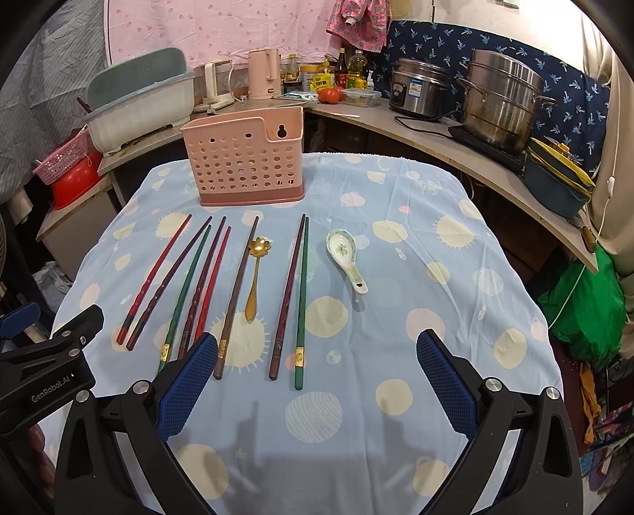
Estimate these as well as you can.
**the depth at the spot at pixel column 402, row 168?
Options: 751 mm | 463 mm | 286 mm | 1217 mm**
463 mm

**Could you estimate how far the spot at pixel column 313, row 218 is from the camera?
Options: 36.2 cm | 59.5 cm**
36.2 cm

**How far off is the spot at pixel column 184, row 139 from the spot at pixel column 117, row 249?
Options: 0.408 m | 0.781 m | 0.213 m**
0.213 m

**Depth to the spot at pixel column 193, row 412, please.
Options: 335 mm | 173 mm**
173 mm

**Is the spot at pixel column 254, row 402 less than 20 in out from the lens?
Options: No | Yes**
Yes

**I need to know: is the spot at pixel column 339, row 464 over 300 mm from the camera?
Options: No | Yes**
No

